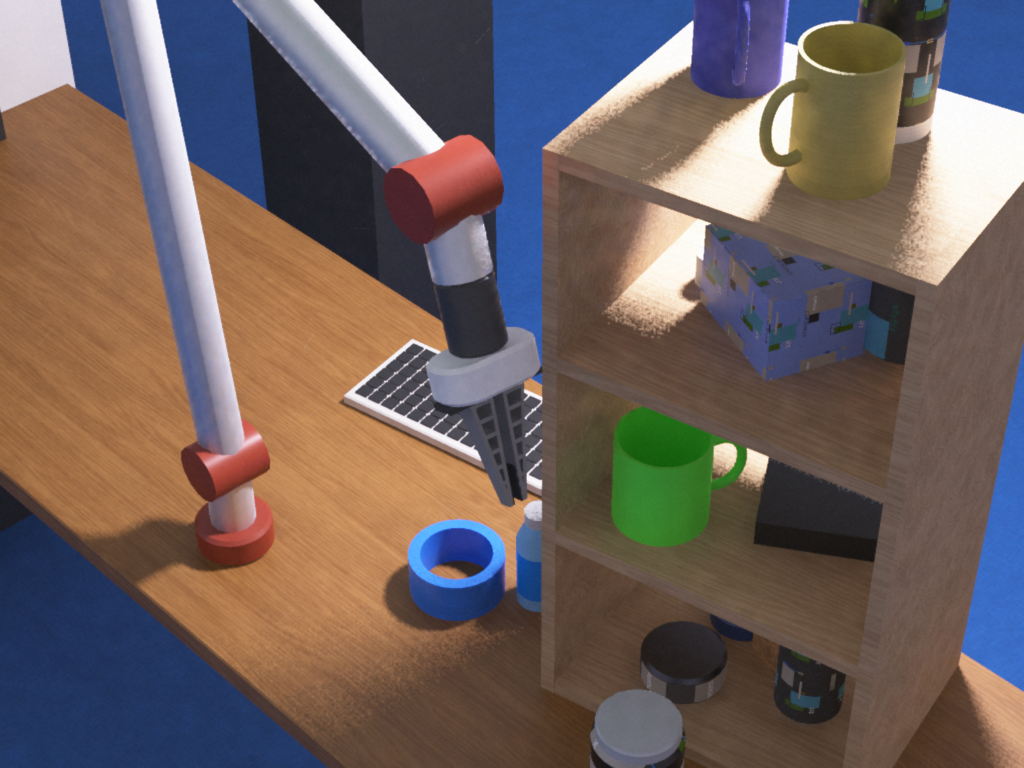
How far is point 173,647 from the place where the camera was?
2.888 meters

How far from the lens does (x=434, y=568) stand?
6.799 ft

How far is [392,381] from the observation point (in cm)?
228.7

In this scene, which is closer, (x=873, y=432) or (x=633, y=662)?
(x=873, y=432)

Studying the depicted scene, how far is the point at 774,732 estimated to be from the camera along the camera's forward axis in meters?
1.876

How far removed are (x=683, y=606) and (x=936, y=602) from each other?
0.316 metres

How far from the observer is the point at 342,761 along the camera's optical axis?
1.873m

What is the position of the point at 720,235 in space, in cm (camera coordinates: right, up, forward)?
(17.7, 12.6, 166.2)

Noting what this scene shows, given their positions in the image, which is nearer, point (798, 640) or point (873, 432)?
point (873, 432)

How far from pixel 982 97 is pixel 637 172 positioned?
273.2 cm

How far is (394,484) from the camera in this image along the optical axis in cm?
217.4

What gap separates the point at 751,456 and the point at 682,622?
7.45 inches

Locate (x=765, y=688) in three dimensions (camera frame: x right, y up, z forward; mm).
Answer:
(249, -299, 1919)

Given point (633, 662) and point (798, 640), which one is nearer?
point (798, 640)

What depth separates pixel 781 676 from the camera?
1864mm

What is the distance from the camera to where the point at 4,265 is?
2.500m

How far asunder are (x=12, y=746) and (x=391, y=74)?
111.8cm
